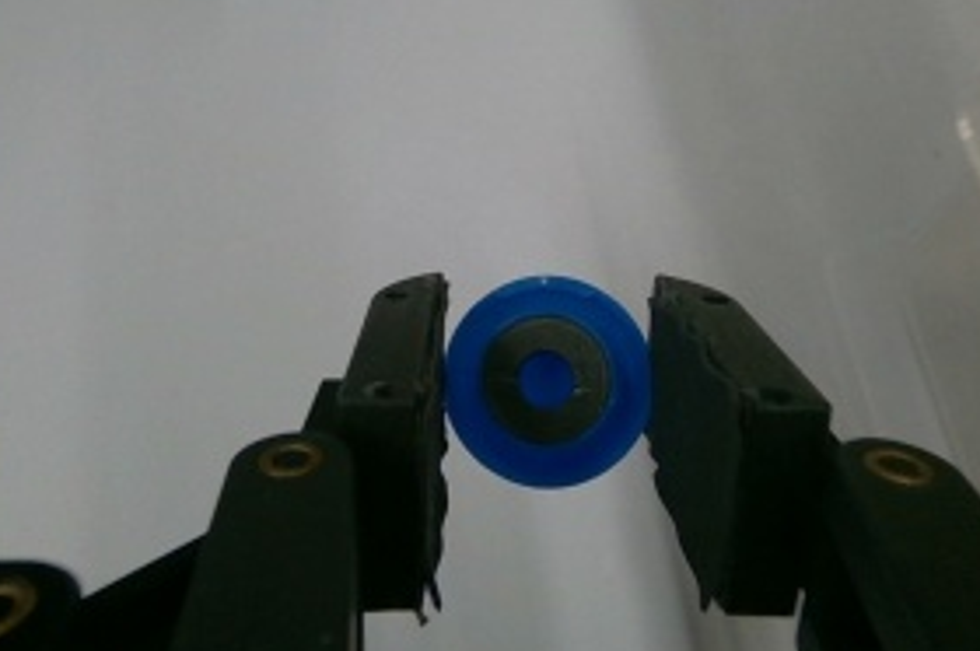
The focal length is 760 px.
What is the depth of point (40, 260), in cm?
20.9
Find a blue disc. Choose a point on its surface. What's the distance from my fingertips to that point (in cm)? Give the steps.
Where the fingertips would meet: at (531, 338), depth ≈ 11.2 cm
Blue disc: at (519, 376), depth ≈ 8.7 cm
Forward = object depth - fingertip depth = 8.7 - 11.2 = -2.5 cm
Right of the fingertips ≈ -0.3 cm
Down from the fingertips ≈ 0.3 cm
Straight-line distance = sqrt(forward^2 + right^2 + down^2) = sqrt((-2.5)^2 + (-0.3)^2 + 0.3^2) = 2.5 cm
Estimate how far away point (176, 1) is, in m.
0.23
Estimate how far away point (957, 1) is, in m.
0.20
